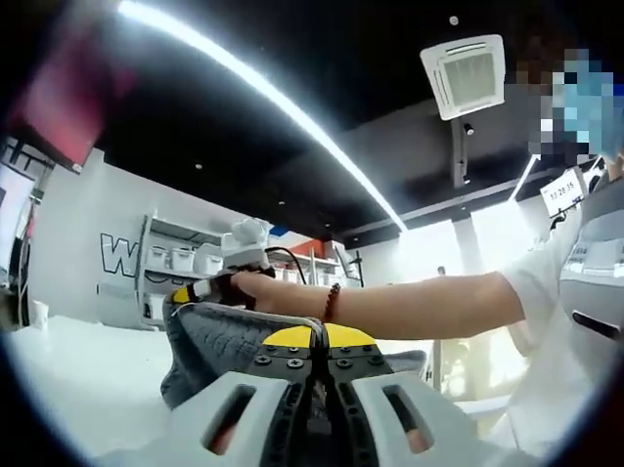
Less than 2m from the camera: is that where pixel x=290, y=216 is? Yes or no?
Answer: no
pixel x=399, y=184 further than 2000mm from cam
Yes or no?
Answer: yes
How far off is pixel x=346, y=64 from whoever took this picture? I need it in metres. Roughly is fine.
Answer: 1.65m
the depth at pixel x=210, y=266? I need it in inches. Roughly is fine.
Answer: 88in
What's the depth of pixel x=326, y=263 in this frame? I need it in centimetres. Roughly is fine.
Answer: 448cm
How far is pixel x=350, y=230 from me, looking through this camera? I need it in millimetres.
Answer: 5603mm
